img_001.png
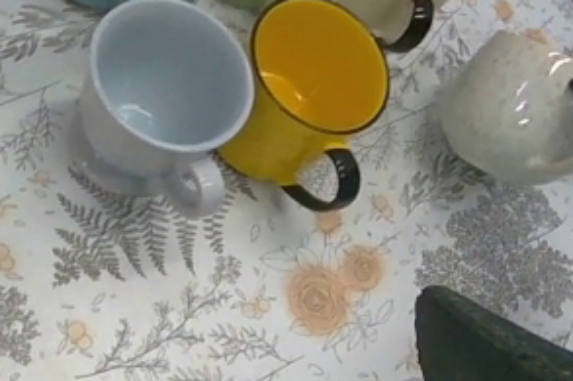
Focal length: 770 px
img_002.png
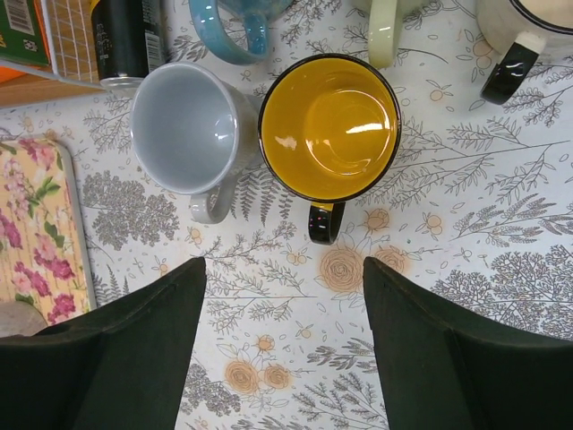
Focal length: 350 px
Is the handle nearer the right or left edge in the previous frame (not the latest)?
left
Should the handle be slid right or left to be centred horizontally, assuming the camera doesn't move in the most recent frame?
left
